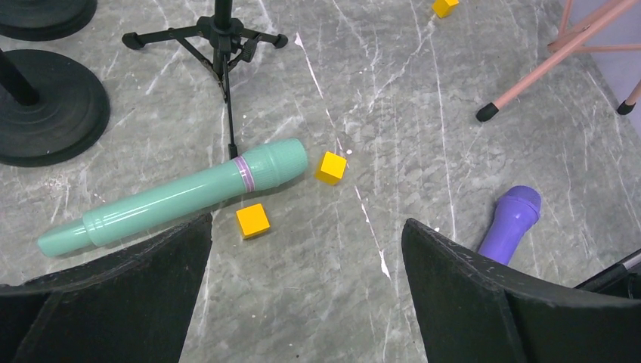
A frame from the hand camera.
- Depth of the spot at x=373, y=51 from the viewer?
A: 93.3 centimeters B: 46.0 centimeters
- B
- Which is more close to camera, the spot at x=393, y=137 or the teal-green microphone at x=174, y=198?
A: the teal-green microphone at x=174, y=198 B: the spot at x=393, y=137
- A
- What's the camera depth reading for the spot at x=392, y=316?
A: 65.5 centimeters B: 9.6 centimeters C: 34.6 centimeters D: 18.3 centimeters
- C
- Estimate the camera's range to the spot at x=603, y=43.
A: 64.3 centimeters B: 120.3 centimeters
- A
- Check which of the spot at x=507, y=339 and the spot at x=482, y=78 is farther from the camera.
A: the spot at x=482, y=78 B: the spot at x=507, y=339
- A
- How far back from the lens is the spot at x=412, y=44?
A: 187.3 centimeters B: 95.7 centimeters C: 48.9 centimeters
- C
